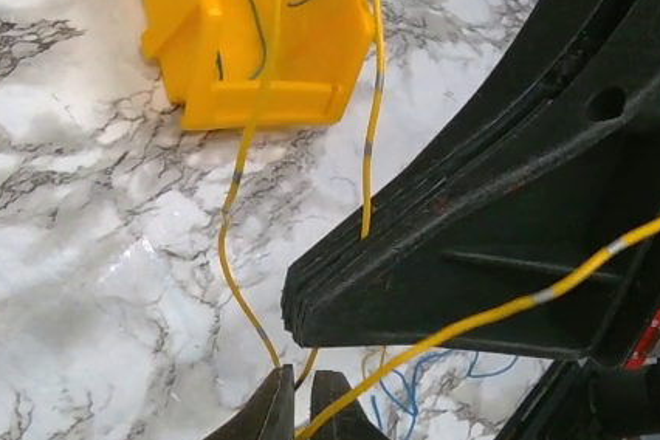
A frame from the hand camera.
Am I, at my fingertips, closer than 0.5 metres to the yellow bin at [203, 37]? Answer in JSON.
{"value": true}
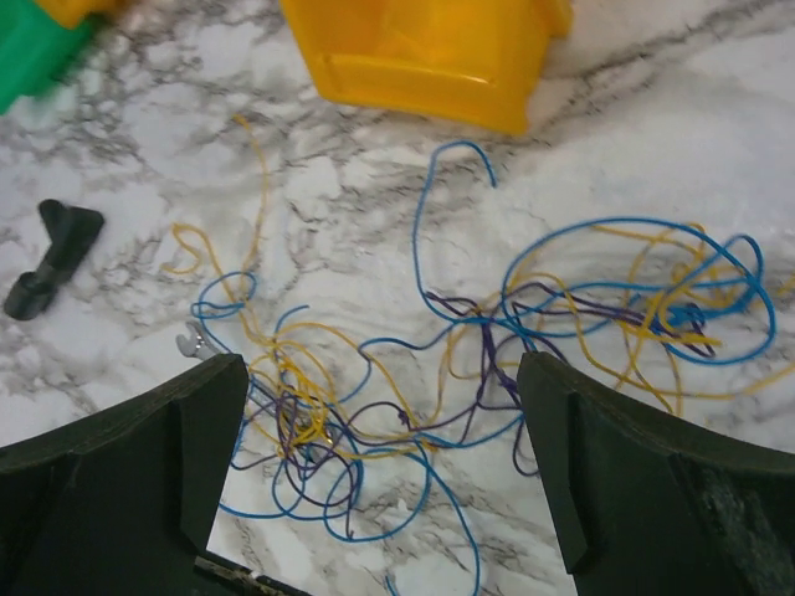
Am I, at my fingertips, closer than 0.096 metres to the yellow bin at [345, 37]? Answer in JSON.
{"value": false}
